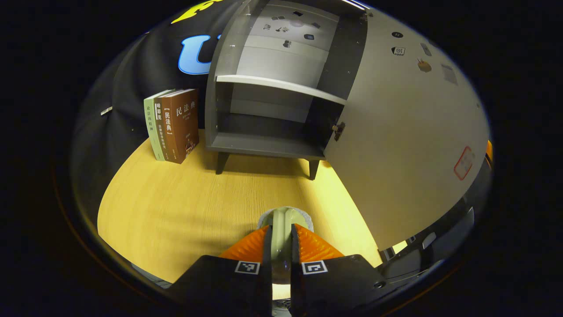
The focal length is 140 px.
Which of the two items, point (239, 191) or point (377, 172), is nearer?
point (377, 172)

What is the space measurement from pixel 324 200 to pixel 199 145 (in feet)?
1.700

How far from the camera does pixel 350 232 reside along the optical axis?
1.082 feet

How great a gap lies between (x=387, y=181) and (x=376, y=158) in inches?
2.33

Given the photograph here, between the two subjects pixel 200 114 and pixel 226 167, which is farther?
pixel 200 114

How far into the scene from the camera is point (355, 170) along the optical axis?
0.931 ft

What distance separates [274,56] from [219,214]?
66.3 cm

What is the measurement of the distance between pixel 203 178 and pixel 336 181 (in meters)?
0.477

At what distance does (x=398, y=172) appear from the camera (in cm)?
18.0

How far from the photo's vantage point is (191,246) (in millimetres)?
208

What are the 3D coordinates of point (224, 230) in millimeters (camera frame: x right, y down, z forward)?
(-129, 182, 271)

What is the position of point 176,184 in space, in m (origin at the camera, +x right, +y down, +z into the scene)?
(-0.305, 0.079, 0.326)

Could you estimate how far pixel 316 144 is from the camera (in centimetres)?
46.6

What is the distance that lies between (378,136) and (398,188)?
0.124 metres

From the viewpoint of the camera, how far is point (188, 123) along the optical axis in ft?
1.311

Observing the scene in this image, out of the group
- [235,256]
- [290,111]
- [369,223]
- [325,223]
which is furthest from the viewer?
[290,111]

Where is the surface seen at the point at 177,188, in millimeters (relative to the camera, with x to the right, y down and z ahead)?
(-295, 89, 316)

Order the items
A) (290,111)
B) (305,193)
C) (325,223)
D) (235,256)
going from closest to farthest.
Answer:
(235,256), (325,223), (305,193), (290,111)

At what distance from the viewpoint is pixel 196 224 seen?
0.258 metres

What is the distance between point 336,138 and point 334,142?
16 millimetres

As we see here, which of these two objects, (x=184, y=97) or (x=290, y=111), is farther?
(x=290, y=111)

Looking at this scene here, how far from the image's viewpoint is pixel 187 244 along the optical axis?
208 mm

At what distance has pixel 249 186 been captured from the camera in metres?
0.404
